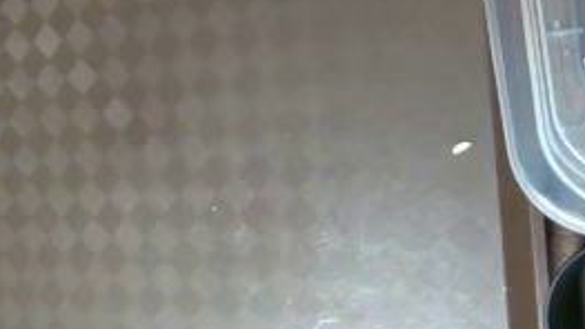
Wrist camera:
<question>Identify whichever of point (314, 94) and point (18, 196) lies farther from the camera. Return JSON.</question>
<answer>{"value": "point (18, 196)"}</answer>
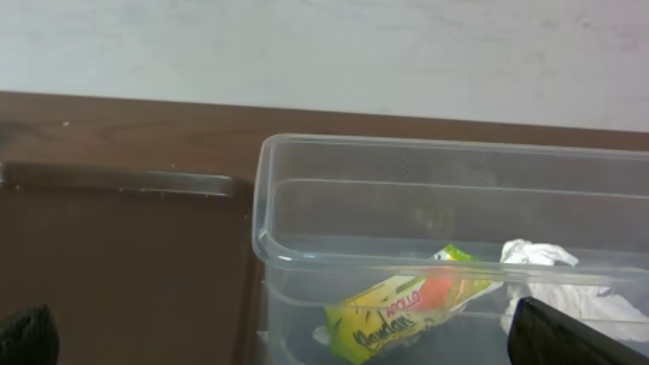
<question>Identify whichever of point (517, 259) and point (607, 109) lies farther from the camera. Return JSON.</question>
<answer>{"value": "point (607, 109)"}</answer>
